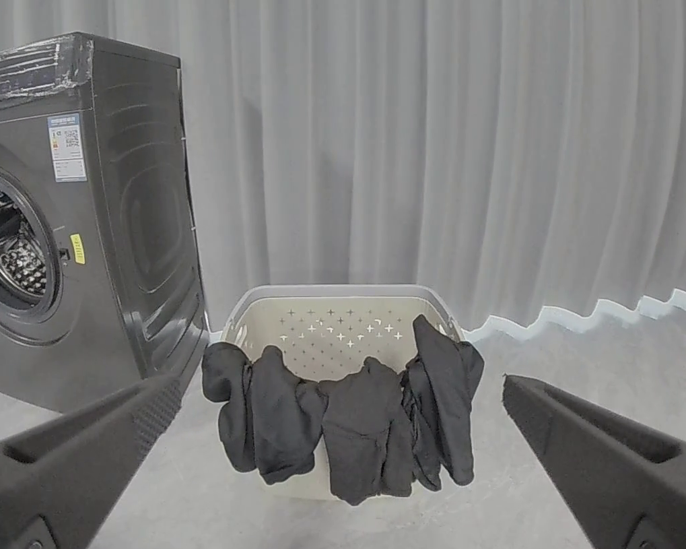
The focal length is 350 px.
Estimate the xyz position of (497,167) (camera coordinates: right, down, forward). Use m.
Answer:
(0.422, -0.278, 0.869)

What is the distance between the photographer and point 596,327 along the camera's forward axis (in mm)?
1119

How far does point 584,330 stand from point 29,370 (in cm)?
167.4

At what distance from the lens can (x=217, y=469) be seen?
71.4 centimetres

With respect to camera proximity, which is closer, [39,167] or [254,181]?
[39,167]

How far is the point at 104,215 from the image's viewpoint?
52.4cm

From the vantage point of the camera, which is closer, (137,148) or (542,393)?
(542,393)

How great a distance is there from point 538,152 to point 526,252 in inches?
12.19

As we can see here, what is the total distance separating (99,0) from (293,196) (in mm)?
885

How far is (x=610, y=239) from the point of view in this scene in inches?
38.09

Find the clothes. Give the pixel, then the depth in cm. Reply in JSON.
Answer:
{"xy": [347, 428], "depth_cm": 46.7}

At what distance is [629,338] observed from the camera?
3.402 ft

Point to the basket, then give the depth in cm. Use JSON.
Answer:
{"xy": [332, 312], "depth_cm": 73.9}

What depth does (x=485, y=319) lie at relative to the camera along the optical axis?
1.124m

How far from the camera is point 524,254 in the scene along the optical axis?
40.00 inches

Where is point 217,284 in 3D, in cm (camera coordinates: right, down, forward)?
(-38.8, 3.9, 106.0)

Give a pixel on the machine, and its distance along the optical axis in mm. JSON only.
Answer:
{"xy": [91, 226], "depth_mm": 515}

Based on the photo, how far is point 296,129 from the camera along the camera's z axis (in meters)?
0.867

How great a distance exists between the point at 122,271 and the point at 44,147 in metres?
0.267
